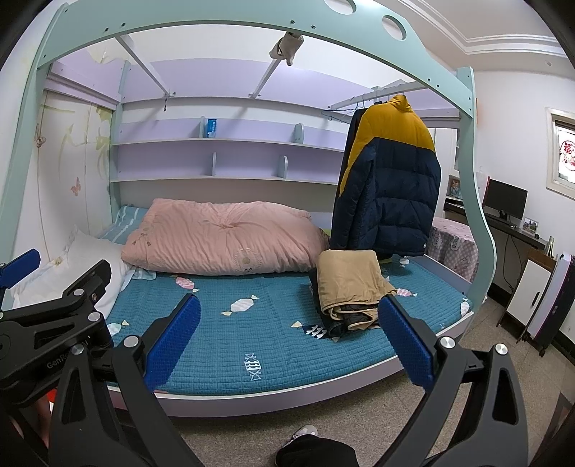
Pick the nearer of the spot at pixel (389, 142) and the spot at pixel (159, 349). Answer: spot at pixel (159, 349)
Pick the nearer of the spot at pixel (384, 290) and the spot at pixel (143, 130). Answer: spot at pixel (384, 290)
Pick the nearer of the spot at pixel (339, 259) and the spot at pixel (223, 105). Answer: spot at pixel (339, 259)
The spot at pixel (389, 142) and the spot at pixel (384, 290): distance, in m? Round it. Answer: 0.62
Does the spot at pixel (216, 317) sit beyond the 2m mark from the camera? Reply YES or NO. Answer: NO.
